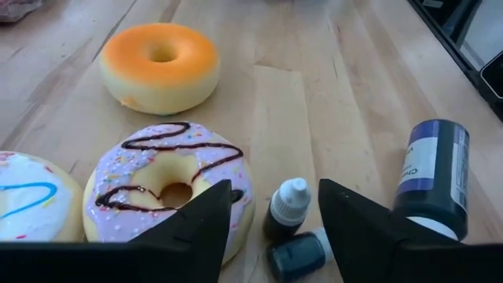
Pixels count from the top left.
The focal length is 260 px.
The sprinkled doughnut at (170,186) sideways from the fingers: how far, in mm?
Should be 55 mm to the left.

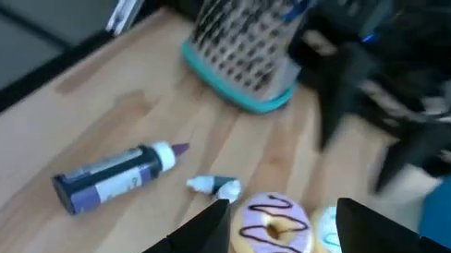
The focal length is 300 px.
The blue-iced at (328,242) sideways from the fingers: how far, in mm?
Should be 54 mm to the right.

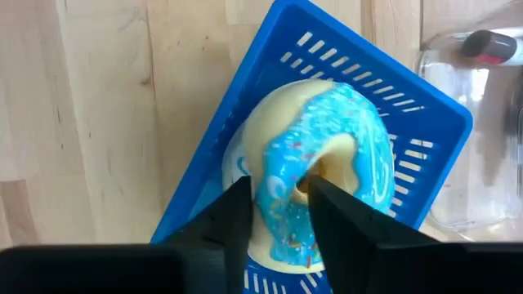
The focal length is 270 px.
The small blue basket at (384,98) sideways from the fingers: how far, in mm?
Should be 57 mm to the right.

